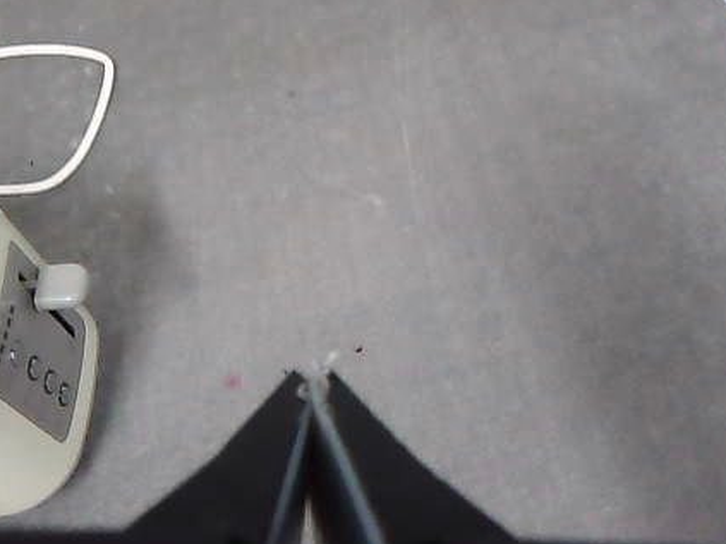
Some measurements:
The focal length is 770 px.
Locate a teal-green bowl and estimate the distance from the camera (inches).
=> I can't find the teal-green bowl in this picture.
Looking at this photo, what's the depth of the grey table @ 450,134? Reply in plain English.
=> 23.6 inches or so.
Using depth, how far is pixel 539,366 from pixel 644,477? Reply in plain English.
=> That's roughly 3.4 inches.
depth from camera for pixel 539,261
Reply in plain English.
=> Pixel 539,261 sits about 21.4 inches away.
